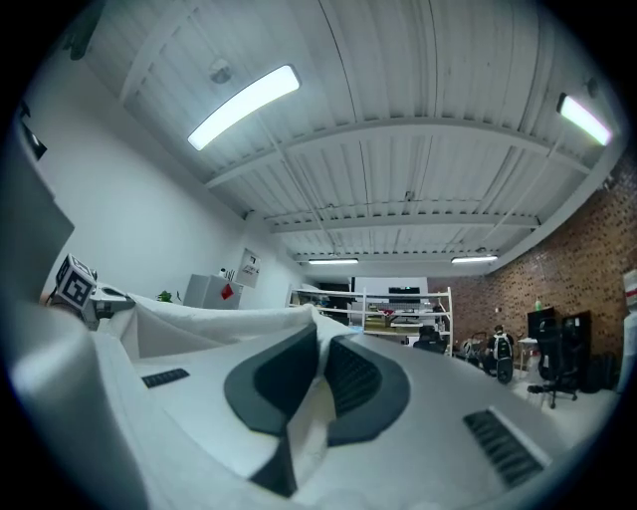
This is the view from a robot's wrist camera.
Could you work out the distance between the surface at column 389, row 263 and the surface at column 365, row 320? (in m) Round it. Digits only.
1.6
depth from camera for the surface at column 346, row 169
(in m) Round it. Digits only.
1.6
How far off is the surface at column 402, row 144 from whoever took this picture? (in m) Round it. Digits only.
1.2
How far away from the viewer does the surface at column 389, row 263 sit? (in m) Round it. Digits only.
3.7
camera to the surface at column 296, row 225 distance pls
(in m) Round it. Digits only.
2.8
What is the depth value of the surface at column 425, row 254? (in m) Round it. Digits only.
3.1
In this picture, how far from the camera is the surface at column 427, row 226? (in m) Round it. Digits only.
2.0
